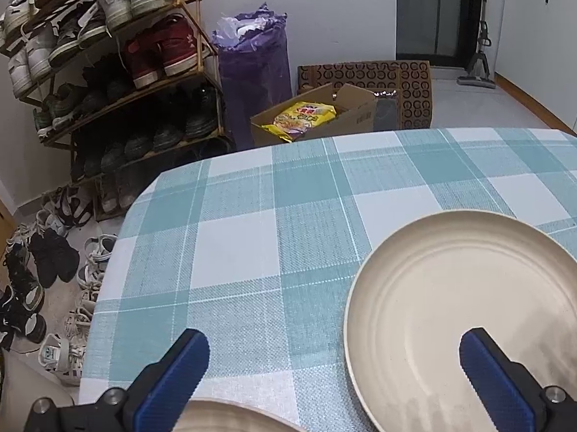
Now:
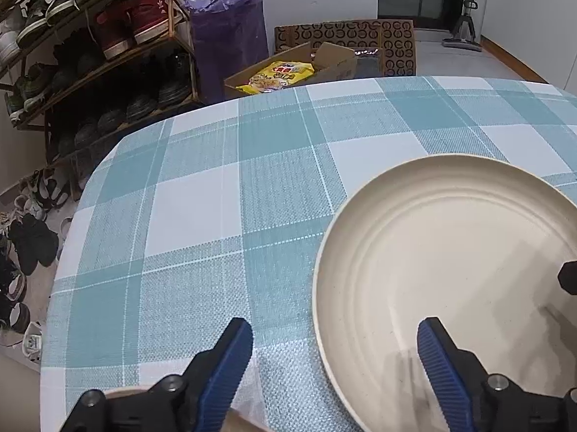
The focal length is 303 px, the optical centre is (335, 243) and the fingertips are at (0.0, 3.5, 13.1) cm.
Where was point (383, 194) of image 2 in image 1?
[404, 243]
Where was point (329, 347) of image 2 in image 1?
[357, 370]
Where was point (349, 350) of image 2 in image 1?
[372, 373]
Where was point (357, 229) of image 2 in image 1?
[381, 273]
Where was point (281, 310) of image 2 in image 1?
[314, 340]
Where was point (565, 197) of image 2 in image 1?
[561, 247]
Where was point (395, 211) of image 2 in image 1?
[414, 257]
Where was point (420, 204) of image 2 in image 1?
[433, 253]
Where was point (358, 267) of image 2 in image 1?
[381, 305]
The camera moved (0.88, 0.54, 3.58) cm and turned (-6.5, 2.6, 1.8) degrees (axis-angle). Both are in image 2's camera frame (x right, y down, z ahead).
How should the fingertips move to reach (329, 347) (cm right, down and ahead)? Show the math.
Match in image 1: (357, 370)
Lens distortion: too large to triangulate
Estimated depth ~ 12.8 cm
Right of the camera ~ -0.3 cm
Down from the camera ~ 4.6 cm
Offset = (right, down, depth) - fingertips = (-0.3, 4.6, 12.8) - (0.0, 3.5, 13.1) = (-0.3, 1.1, -0.3) cm
Between the fingers? maybe
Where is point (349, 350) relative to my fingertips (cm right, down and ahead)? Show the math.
Match in image 1: (372, 373)
Lens distortion: too large to triangulate
Estimated depth ~ 13.5 cm
Right of the camera ~ 0.6 cm
Down from the camera ~ 5.0 cm
Offset = (right, down, depth) - fingertips = (0.6, 5.0, 13.5) - (0.0, 3.5, 13.1) = (0.6, 1.5, 0.4) cm
Between the fingers? maybe
